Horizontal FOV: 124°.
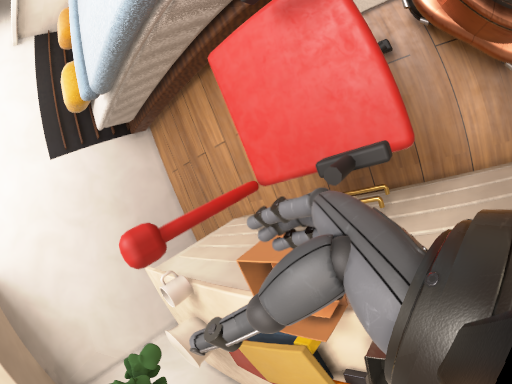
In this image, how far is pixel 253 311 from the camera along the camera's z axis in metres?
0.085

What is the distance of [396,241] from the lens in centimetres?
6.3

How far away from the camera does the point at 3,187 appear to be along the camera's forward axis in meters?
1.082

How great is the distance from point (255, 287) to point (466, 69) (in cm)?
105.2

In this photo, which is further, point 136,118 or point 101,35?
point 136,118

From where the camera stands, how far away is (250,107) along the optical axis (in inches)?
28.37

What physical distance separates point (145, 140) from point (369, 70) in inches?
83.25

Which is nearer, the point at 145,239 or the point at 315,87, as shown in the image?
the point at 145,239

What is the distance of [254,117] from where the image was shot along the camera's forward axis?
72.6 centimetres

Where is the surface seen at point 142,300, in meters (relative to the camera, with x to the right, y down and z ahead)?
(-1.005, 0.960, 1.777)

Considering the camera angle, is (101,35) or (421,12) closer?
(421,12)

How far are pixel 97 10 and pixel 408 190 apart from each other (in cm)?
167.0

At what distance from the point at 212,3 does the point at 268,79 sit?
564 millimetres

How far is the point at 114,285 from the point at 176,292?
1.358 m

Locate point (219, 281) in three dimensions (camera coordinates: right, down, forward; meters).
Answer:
(-0.125, 0.307, 0.766)

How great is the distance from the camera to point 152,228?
52.0 cm

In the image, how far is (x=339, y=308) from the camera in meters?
0.367

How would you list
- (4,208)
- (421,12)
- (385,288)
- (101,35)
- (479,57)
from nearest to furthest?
(385,288), (421,12), (479,57), (101,35), (4,208)

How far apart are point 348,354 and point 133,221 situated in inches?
76.97

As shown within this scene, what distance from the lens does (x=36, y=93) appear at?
131.8 centimetres

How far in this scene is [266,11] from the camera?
54.9 cm

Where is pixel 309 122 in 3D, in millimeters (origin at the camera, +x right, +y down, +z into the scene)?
(146, -190, 616)

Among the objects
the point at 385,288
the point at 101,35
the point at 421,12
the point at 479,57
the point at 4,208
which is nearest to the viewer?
the point at 385,288
